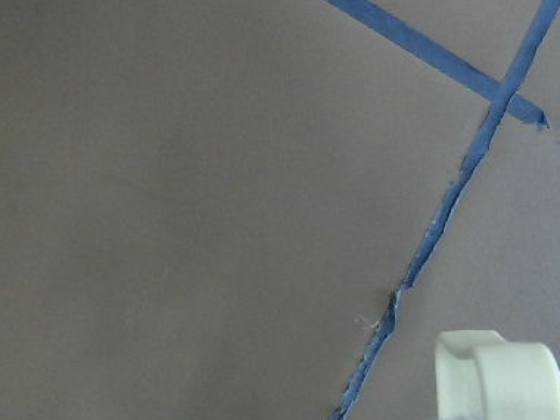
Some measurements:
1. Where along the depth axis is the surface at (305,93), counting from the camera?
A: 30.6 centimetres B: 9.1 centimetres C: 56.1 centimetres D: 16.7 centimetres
A: 30.6 centimetres
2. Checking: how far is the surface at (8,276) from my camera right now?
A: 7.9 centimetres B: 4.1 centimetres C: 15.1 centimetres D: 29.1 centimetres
D: 29.1 centimetres
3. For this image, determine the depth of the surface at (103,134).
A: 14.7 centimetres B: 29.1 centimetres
B: 29.1 centimetres
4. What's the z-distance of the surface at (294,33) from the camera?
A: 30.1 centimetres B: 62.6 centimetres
A: 30.1 centimetres
